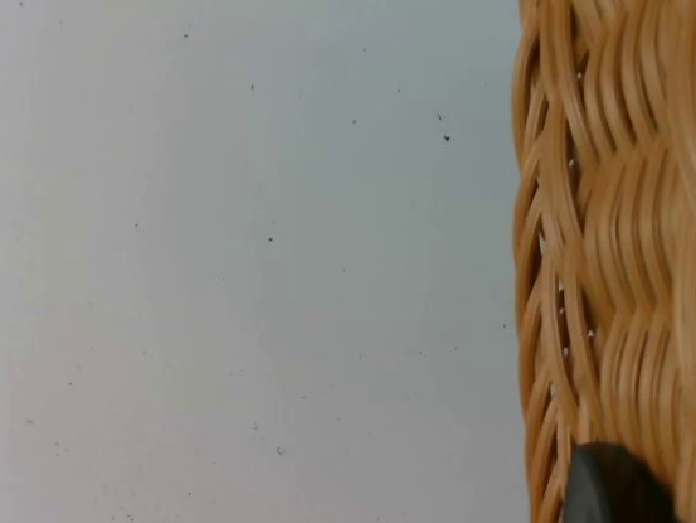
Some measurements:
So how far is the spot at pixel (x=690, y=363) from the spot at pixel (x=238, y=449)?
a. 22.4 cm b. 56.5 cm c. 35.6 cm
a.
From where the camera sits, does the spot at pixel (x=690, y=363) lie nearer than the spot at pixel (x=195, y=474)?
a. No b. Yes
b.
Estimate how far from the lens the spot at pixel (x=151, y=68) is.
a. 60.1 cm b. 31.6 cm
b.
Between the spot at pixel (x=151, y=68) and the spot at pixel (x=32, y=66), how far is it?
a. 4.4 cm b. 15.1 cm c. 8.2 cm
a.
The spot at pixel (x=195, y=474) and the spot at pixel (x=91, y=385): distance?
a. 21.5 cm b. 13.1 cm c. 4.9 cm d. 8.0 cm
c.
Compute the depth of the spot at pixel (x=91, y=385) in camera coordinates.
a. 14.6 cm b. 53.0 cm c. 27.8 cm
c.
